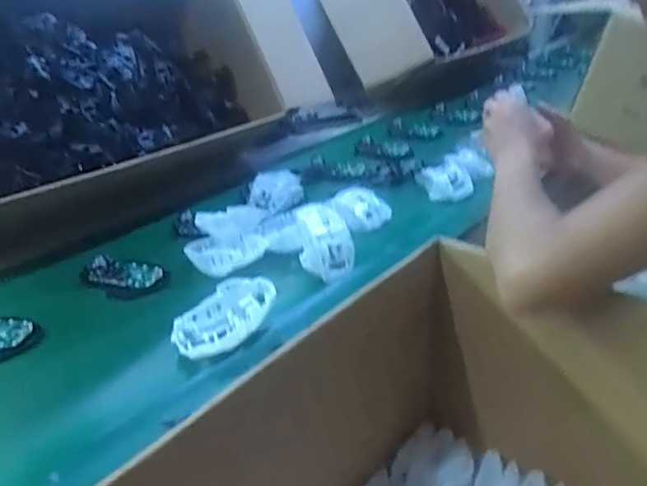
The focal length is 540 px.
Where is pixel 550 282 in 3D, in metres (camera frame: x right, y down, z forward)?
(0.212, 0.037, 0.506)

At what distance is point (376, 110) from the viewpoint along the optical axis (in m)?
1.32

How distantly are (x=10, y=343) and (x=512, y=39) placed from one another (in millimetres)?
1387

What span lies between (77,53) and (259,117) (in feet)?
0.96

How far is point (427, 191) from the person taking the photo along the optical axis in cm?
83.0

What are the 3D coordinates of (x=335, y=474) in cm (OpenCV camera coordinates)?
(1.3, 25.7, 60.2)

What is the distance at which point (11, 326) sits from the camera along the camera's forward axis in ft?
1.98

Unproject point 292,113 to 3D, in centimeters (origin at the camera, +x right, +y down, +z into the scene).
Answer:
(-6.8, -28.5, 119.0)

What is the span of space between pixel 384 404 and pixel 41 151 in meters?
0.60

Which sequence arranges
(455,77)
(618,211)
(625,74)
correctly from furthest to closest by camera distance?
1. (455,77)
2. (625,74)
3. (618,211)

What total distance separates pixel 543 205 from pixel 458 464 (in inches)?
13.56

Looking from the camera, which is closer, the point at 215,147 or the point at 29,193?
the point at 29,193

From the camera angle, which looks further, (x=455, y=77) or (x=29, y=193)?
(x=455, y=77)

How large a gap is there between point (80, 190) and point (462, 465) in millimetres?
604

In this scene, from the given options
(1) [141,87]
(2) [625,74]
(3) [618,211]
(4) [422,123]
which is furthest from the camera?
(4) [422,123]

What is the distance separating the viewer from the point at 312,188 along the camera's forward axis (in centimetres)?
92.8

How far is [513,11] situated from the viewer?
140.8 cm

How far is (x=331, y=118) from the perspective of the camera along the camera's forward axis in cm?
131.5

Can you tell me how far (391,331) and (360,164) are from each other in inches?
17.37

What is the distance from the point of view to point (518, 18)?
139.5cm

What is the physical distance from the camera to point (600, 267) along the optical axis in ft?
1.61

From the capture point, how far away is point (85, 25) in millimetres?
844

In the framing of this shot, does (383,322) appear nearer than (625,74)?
Yes
